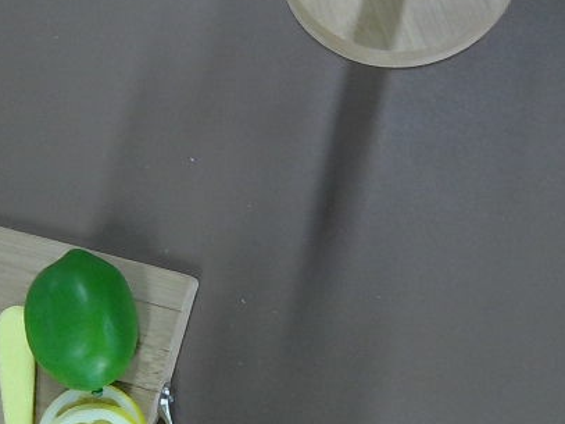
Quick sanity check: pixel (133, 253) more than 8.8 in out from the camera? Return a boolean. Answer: true
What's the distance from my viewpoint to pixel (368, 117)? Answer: approx. 15.2 in
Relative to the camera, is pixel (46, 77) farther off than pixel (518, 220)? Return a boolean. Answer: true
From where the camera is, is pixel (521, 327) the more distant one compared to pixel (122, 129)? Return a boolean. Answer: false
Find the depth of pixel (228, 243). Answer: approx. 14.9 in
